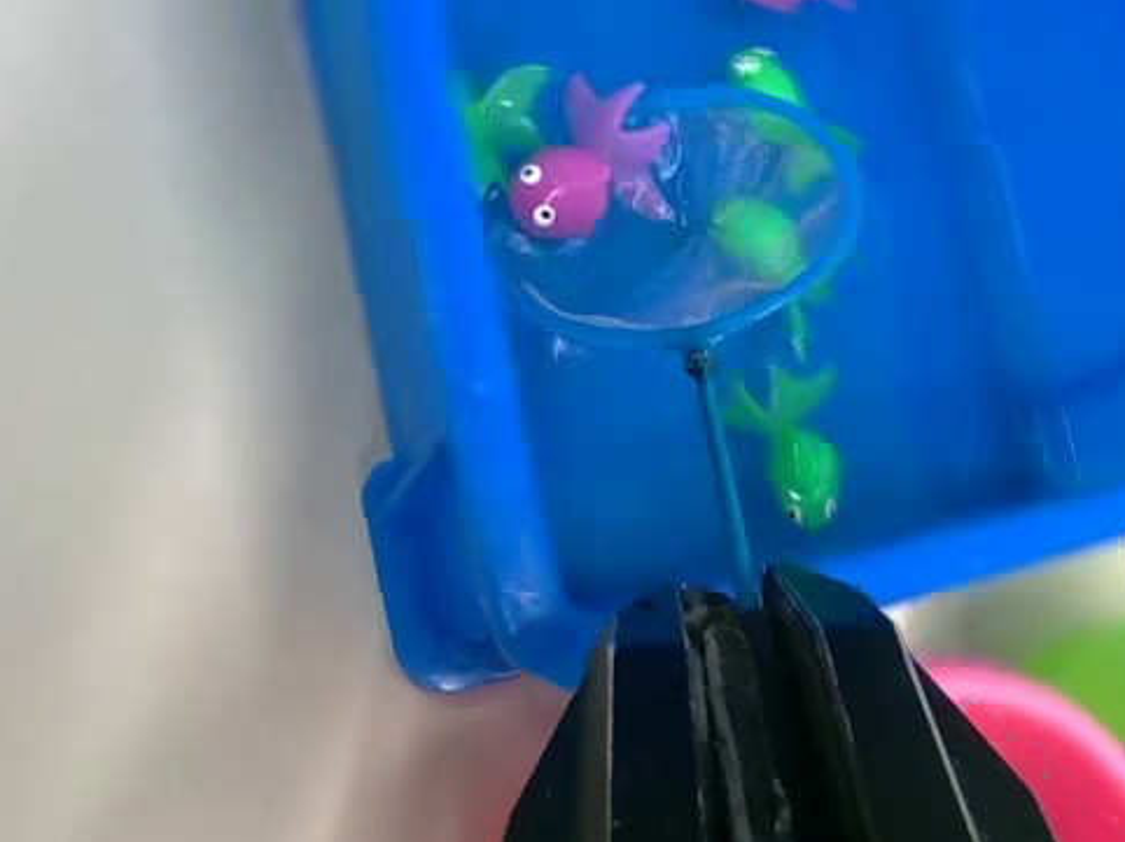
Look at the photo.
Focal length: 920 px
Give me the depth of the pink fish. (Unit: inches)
7.8 in
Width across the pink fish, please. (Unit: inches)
0.9 in
